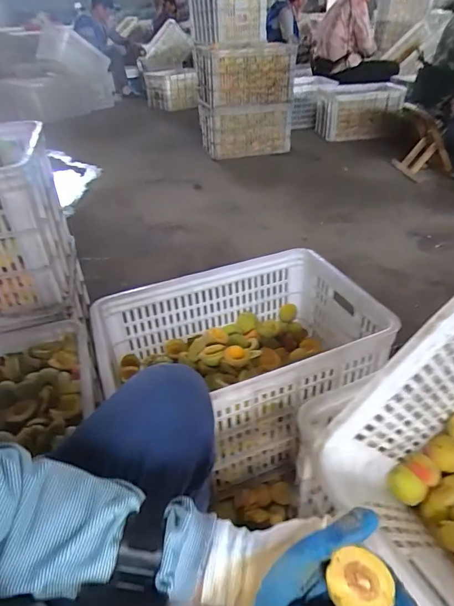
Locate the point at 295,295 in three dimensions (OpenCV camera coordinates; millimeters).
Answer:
(175, -19, 1039)

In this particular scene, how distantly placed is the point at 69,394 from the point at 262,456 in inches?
14.93

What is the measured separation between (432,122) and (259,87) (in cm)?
90.3

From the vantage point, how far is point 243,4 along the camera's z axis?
2100 millimetres

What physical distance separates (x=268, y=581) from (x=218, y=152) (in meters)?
2.422

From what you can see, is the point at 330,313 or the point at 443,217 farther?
the point at 443,217

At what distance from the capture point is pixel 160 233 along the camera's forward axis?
5.485 feet

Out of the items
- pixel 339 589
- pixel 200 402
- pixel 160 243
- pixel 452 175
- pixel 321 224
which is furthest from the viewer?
pixel 452 175

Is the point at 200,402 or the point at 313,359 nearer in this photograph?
the point at 200,402

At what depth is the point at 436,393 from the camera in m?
0.539

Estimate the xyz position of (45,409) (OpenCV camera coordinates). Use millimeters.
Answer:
(-288, 169, 643)

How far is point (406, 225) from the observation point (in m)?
1.704

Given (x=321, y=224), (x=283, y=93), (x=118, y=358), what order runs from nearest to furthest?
(x=118, y=358) → (x=321, y=224) → (x=283, y=93)

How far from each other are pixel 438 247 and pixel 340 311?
904 mm

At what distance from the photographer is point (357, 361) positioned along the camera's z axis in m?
0.719

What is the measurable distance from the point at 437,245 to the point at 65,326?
142.0 cm

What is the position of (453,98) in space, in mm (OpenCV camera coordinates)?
(1047, -947, 1881)

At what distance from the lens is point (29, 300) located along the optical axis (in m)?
0.793

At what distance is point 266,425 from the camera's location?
74.5cm

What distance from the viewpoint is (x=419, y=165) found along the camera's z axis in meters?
2.236

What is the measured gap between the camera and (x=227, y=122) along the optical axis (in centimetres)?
227.8

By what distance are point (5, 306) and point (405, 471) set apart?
0.750 metres
